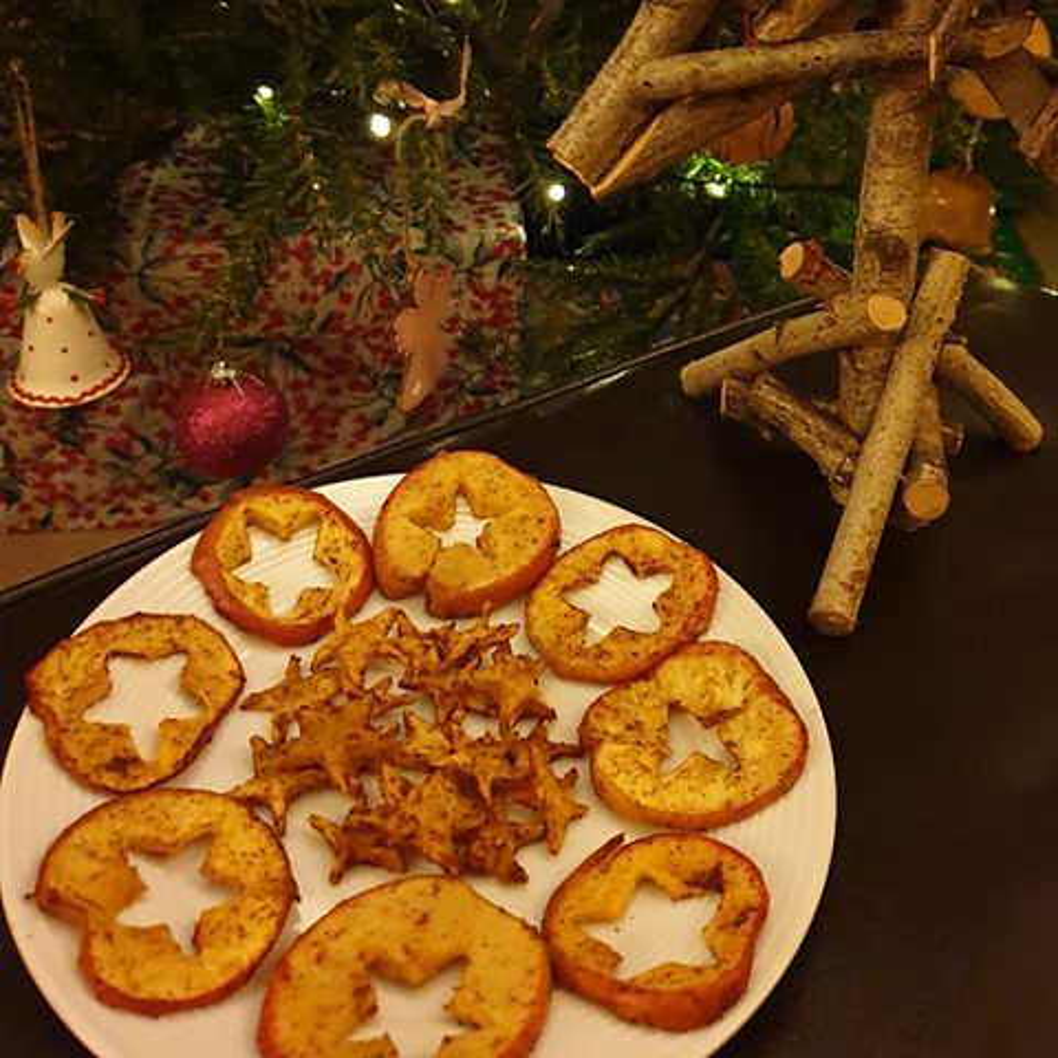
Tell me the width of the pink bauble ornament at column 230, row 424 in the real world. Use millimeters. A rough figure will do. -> Around 50 mm, I'd say.
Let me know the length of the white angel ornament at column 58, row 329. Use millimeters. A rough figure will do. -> Somewhere around 82 mm.
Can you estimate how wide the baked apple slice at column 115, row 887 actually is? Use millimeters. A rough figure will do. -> Maybe 77 mm.
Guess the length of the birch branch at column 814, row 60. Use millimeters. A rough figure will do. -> I'd say 132 mm.
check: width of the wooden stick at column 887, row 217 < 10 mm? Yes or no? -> No
